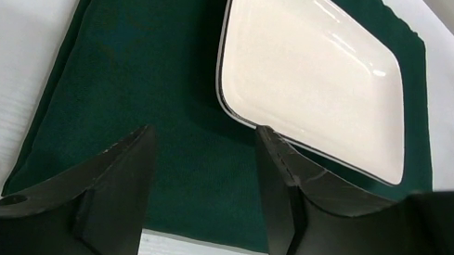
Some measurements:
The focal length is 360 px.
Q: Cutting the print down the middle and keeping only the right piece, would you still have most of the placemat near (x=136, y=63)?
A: no
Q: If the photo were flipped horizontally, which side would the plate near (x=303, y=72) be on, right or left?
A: left
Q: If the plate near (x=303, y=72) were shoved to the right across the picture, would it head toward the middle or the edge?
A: the edge
